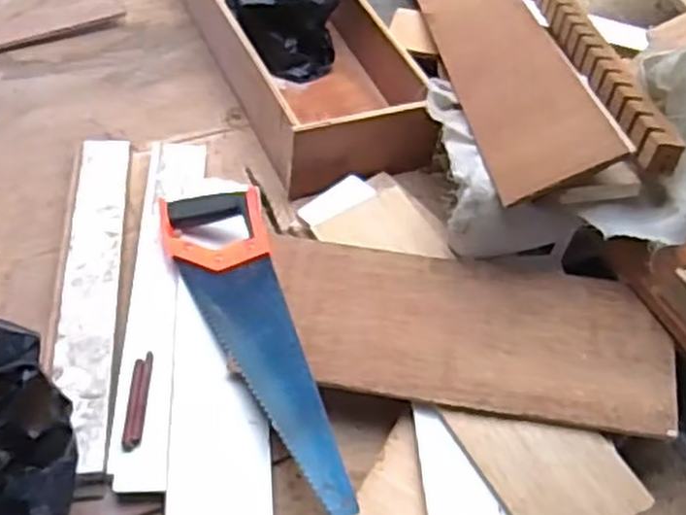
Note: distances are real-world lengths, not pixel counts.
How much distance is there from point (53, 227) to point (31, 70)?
33.2 centimetres

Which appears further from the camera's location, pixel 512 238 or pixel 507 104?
pixel 507 104

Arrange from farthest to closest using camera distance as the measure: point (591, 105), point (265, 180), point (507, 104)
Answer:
1. point (265, 180)
2. point (507, 104)
3. point (591, 105)

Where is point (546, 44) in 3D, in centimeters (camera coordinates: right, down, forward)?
(25.9, -27.1, 97.0)

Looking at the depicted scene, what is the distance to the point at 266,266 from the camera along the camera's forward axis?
86.8 centimetres

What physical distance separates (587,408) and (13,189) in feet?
2.50

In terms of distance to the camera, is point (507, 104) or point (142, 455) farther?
point (507, 104)

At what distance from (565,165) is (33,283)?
2.033 ft

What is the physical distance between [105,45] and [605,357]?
2.942 feet

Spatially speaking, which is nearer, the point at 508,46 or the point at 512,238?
the point at 512,238

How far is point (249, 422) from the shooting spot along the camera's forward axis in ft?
2.58

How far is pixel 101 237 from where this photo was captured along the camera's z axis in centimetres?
93.3

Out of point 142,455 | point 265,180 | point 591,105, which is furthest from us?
point 265,180

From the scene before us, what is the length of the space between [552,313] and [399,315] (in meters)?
0.17

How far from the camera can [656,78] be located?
834 mm

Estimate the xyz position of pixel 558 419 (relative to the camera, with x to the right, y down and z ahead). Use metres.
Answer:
(0.214, 0.161, 0.759)

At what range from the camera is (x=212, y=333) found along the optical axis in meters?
0.83

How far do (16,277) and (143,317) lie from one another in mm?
186

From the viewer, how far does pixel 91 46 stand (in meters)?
1.22

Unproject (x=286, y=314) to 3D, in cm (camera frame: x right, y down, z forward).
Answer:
(-6.1, 6.2, 83.4)

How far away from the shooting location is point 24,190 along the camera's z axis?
101.7 centimetres

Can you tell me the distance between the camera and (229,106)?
3.756 feet

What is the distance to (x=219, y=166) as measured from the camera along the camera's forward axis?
105.4cm
